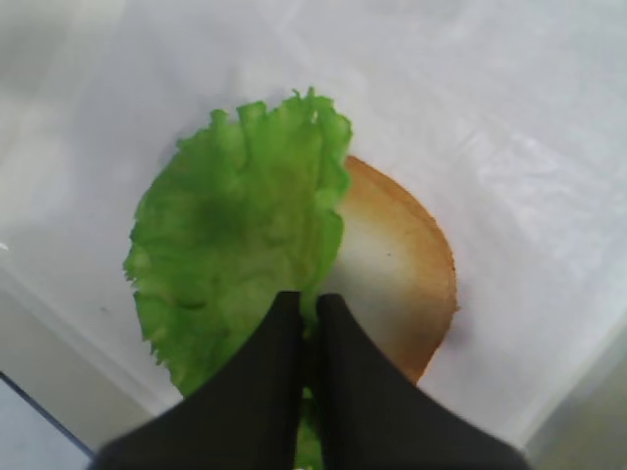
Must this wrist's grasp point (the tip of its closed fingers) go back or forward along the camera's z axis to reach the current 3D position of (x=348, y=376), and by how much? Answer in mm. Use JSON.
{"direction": "back", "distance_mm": 43}

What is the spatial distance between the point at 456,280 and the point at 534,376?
3.9cm

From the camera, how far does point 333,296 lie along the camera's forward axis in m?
0.12

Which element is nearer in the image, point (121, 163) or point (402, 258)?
point (402, 258)

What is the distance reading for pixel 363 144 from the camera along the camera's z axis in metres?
0.16

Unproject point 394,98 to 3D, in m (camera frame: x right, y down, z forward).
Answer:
(0.026, -0.041, 0.161)

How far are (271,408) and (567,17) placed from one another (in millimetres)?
145

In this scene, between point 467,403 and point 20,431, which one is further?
point 20,431

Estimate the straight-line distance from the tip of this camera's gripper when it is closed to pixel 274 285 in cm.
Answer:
3.1

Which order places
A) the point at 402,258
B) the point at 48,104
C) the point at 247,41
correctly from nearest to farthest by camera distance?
the point at 402,258
the point at 247,41
the point at 48,104

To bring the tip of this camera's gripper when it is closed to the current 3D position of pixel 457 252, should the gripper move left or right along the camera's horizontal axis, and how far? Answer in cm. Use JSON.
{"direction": "right", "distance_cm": 4.7}

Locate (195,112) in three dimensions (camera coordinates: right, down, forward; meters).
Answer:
(-0.045, -0.040, 0.178)

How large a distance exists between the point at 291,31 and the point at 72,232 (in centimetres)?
11.8

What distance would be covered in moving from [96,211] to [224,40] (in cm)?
8.5

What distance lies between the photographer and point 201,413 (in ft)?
0.22

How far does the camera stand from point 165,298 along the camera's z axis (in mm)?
160

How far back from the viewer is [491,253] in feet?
0.51

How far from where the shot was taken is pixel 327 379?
0.10 m

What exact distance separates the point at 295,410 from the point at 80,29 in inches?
6.56

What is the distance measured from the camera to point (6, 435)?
215 mm

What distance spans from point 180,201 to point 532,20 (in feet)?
0.41

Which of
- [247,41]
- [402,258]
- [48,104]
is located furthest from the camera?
[48,104]

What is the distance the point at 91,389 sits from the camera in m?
0.19

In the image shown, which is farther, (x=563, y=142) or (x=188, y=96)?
(x=188, y=96)

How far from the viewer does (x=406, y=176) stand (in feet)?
0.53

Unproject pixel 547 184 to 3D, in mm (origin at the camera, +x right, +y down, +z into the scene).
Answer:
(72, -11, 151)

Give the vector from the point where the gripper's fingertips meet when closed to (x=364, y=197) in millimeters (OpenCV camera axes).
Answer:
(16, -32, 25)
